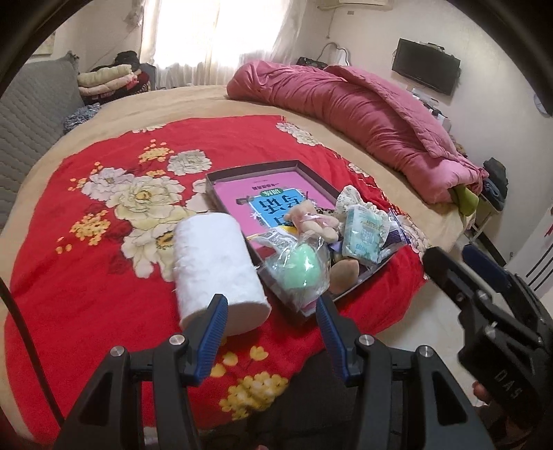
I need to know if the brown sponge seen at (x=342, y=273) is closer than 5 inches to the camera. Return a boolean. False
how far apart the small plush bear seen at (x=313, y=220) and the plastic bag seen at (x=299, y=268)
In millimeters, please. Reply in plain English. distance from the small plush bear seen at (x=313, y=220) to the plastic bag seen at (x=299, y=268) is roughly 75 millimeters
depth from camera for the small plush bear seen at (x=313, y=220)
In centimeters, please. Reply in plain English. In this image, the depth of the small plush bear seen at (x=313, y=220) is roughly 26 centimeters.
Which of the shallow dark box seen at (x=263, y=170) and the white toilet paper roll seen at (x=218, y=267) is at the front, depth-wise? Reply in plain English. Weighing the shallow dark box seen at (x=263, y=170) against the white toilet paper roll seen at (x=218, y=267) for camera distance, the nearer is the white toilet paper roll.
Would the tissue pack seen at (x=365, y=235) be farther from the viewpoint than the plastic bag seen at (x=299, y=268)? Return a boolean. True
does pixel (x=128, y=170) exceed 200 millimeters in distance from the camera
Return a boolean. True
